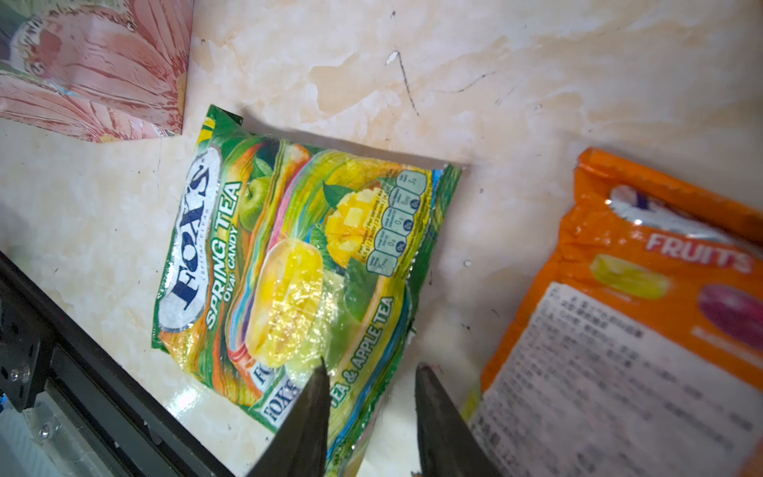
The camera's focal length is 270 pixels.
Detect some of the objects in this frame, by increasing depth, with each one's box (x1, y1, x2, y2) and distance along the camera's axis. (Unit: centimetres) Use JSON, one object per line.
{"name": "orange candy bag", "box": [465, 149, 763, 477], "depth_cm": 7.1}
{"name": "green candy bag", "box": [153, 106, 461, 475], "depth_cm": 11.1}

